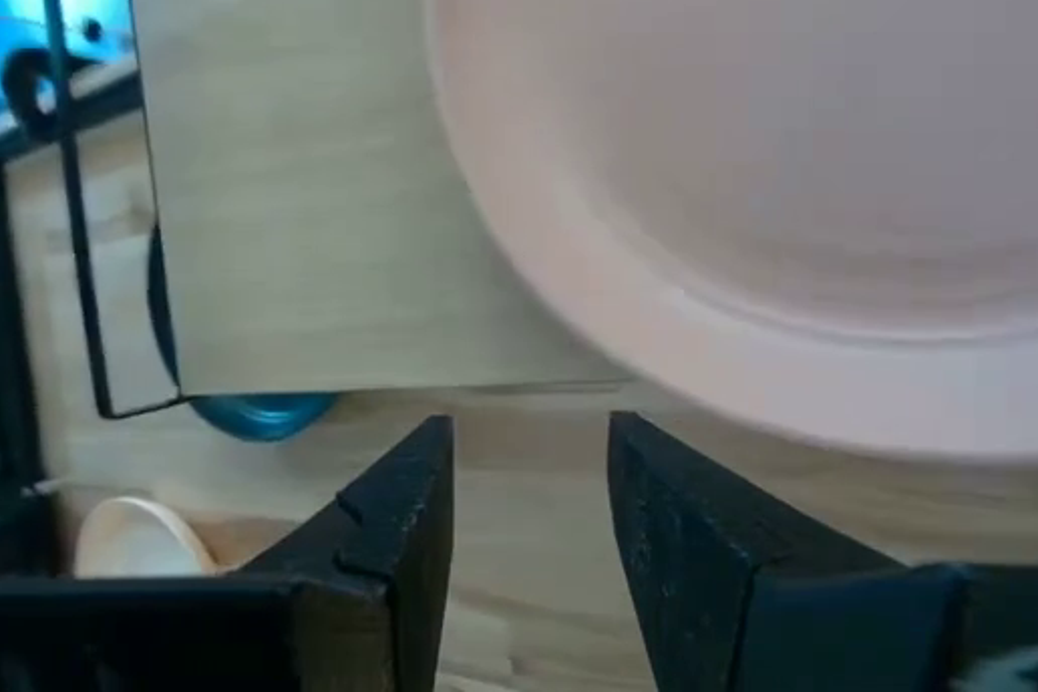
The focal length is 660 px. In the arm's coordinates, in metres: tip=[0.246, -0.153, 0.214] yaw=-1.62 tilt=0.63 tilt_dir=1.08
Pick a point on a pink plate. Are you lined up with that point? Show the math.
Pink plate: at (777, 149)
Where the gripper would land if lowered straight down: (671, 376)
Offset right in the picture ≈ 0.023 m
Offset up in the picture ≈ 0.057 m
Picture right, in the arm's axes = (cos(yaw), sin(yaw)) = (cos(-1.62), sin(-1.62)) = (-0.049, -0.999)
Picture up, in the arm's axes = (-sin(yaw), cos(yaw)) = (0.999, -0.049)
Move = offset right · picture right + offset up · picture up = 0.023 · (-0.049, -0.999) + 0.057 · (0.999, -0.049) = (0.056, -0.026) m
Goal = tip + move = (0.246, -0.153) + (0.056, -0.026) = (0.302, -0.179) m
Distance to move = √(0.056² + (-0.026)²) = 0.062 m
Lined up (within 0.02 m)? 0.062 ≥ 0.02, so no
